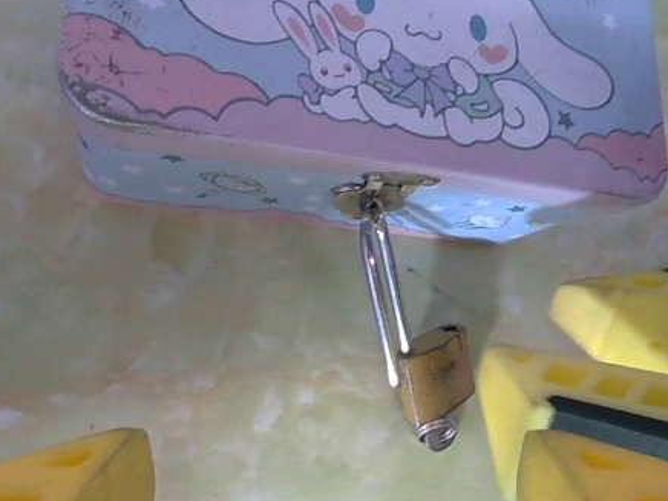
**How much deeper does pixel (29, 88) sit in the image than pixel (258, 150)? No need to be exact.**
2 in.

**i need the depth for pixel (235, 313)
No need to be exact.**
8 in.

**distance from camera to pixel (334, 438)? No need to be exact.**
8 in.

